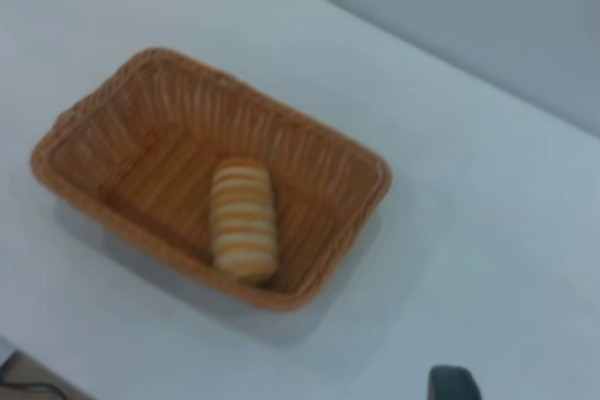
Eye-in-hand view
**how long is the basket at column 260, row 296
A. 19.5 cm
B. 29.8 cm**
B

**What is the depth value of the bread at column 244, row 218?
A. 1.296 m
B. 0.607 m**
B

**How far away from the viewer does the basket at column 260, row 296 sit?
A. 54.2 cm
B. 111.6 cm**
A

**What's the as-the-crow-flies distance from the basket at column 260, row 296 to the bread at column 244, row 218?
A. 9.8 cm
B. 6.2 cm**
A

